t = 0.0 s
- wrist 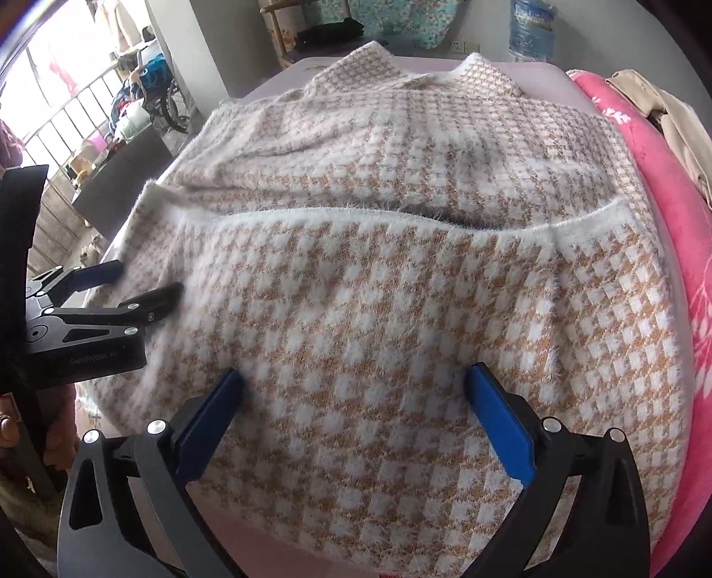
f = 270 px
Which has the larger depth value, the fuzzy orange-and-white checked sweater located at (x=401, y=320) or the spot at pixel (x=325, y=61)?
spot at pixel (x=325, y=61)
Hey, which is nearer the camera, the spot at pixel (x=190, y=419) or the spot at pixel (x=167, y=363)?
spot at pixel (x=190, y=419)
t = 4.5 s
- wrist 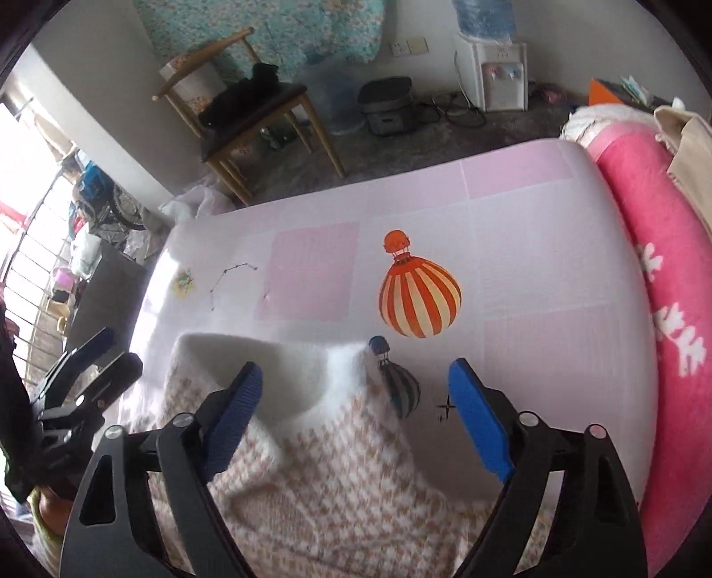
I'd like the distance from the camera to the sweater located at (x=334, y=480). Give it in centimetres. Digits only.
13.1
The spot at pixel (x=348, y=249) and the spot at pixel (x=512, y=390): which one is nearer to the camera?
spot at pixel (x=512, y=390)
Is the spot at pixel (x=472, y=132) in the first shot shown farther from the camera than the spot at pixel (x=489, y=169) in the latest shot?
No.
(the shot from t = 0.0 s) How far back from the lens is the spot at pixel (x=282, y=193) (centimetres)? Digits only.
15.5
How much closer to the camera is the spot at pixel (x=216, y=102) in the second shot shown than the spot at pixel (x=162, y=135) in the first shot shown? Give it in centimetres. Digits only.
69.2
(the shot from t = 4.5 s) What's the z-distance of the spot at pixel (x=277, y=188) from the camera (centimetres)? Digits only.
110.8
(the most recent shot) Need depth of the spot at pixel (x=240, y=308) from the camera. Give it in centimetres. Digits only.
24.5
